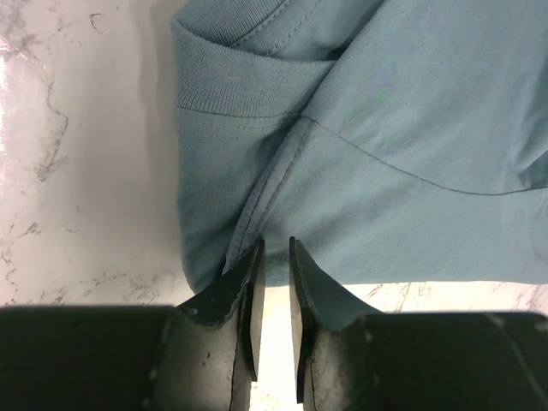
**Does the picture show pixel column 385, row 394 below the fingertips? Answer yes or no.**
Yes.

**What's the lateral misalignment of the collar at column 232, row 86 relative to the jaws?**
1.5 cm to the left.

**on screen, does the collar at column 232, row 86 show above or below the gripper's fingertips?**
Above.

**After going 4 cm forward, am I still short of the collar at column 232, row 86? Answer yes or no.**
No.

